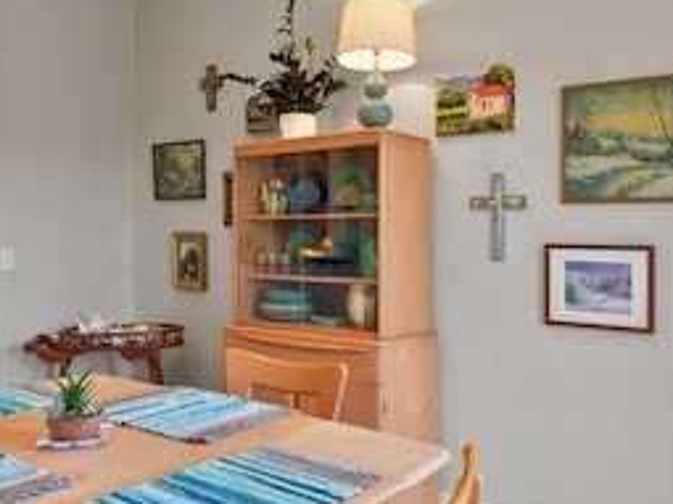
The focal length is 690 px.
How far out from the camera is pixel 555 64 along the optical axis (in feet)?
8.28

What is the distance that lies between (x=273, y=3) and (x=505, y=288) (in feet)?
5.80

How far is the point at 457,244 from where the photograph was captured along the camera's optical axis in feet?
9.15

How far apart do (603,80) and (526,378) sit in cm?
112

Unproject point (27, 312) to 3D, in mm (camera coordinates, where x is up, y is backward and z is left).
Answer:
(-299, -3476, 1549)

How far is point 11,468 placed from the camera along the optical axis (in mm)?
1325

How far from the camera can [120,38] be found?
3.87 metres

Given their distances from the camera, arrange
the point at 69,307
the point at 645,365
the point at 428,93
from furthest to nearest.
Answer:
1. the point at 69,307
2. the point at 428,93
3. the point at 645,365

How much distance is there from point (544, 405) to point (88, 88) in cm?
280

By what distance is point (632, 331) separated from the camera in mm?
2403

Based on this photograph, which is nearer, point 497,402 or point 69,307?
point 497,402

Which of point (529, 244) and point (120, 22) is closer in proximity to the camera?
point (529, 244)

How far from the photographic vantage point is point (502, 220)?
266 cm

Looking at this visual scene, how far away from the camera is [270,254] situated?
10.0 ft

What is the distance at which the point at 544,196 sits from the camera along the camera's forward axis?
8.43ft

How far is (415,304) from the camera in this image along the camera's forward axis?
9.00 feet

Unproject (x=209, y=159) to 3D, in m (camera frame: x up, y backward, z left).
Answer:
(0.48, -3.58, 0.66)

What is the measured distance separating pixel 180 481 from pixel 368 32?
193cm

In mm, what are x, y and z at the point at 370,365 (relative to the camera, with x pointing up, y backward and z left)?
(-409, -2536, -124)

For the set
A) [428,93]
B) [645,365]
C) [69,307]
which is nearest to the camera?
[645,365]

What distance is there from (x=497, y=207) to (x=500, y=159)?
185 mm

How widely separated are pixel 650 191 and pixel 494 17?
89cm

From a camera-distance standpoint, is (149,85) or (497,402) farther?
(149,85)
